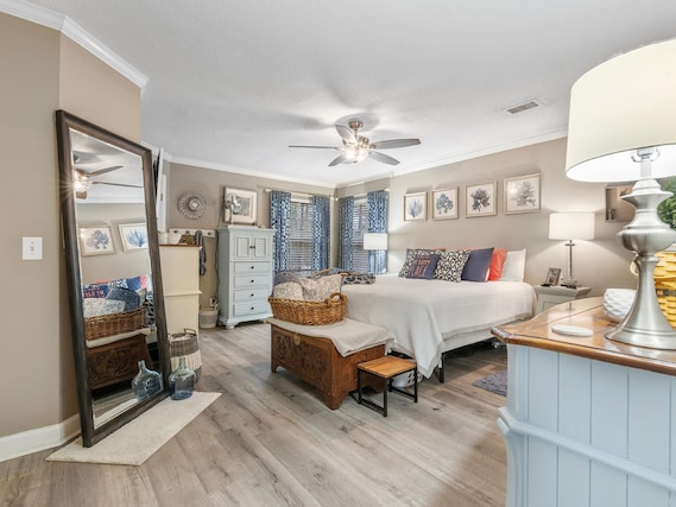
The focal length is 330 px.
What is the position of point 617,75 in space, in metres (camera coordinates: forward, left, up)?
(0.73, -0.63, 0.40)

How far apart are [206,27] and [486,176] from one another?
143 inches

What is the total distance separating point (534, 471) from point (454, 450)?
43.8 inches

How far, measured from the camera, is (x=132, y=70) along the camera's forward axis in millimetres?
2553

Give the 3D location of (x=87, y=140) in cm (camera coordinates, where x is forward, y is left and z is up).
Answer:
(218, 160, 72)

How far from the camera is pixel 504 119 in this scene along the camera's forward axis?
131 inches

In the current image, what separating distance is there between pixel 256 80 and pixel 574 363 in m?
2.78

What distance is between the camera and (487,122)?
11.3ft

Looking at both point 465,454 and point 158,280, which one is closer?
point 465,454

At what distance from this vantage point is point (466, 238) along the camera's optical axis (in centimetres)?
459

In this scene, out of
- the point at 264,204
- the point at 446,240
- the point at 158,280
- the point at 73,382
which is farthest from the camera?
the point at 264,204

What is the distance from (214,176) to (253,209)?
0.79 metres

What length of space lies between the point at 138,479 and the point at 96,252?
135cm

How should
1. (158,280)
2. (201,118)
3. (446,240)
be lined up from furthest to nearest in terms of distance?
(446,240)
(201,118)
(158,280)

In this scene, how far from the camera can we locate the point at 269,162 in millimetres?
5084

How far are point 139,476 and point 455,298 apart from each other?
241 centimetres

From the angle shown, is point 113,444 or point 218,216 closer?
point 113,444

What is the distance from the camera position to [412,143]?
10.5 feet

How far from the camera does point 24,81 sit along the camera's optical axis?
6.32ft

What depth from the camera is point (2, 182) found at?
1874 millimetres

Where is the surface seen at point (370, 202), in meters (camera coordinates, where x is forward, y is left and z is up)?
(6.01, -0.59, 0.93)

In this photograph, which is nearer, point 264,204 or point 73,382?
point 73,382

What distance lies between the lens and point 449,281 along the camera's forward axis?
366 cm
